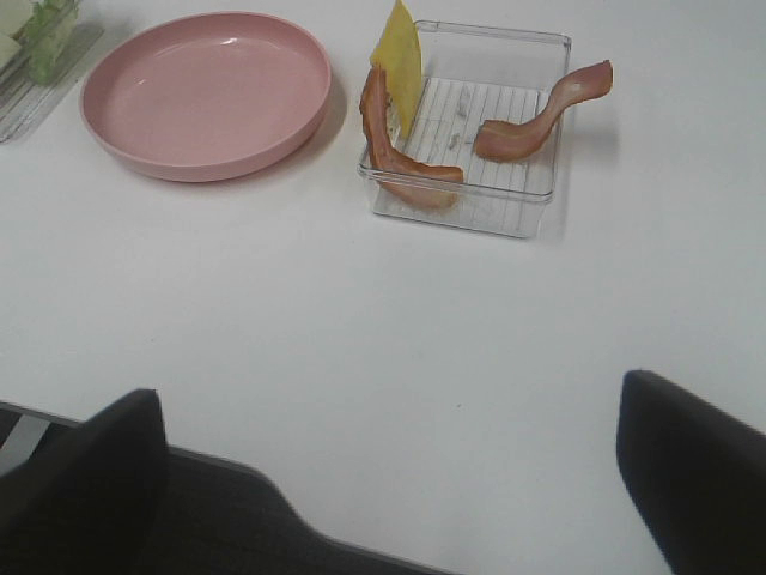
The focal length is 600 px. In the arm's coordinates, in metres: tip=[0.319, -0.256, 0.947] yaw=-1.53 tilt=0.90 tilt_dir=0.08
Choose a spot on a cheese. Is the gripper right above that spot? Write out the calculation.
Cheese: at (397, 53)
Spot straight below the gripper: (391, 542)
Gap right in the image: about 0.010 m
Gap up in the image: about 0.332 m
Image right, in the arm's axes = (cos(yaw), sin(yaw)) = (cos(-1.53), sin(-1.53)) = (0.041, -0.999)
Image up, in the arm's axes = (-sin(yaw), cos(yaw)) = (0.999, 0.041)
Move = gap right * image right + gap up * image up = 0.010 * (0.041, -0.999) + 0.332 * (0.999, 0.041) = (0.332, 0.004) m
Goal = tip + move = (0.319, -0.256) + (0.332, 0.004) = (0.651, -0.252) m
Length of the move = sqrt(0.332^2 + 0.004^2) = 0.332 m
Lined up (within 0.02 m)? 0.332 >= 0.02, so no
